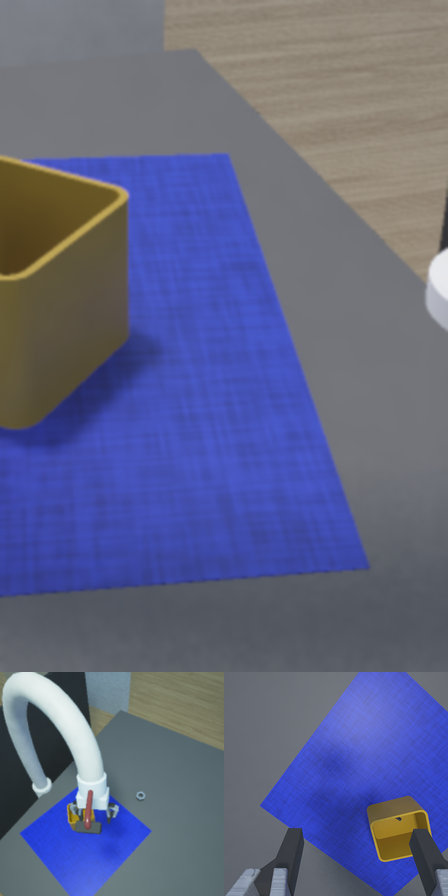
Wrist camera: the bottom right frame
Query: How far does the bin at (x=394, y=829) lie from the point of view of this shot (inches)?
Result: Approximately 17.5 in
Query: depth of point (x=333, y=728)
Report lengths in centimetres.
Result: Approximately 40.0 cm
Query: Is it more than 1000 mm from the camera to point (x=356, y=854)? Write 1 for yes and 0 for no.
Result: 0
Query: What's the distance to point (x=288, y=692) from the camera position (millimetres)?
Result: Approximately 390 mm
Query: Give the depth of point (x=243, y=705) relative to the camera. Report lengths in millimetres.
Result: Approximately 403 mm
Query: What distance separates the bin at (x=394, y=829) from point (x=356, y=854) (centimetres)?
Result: Approximately 11.2 cm
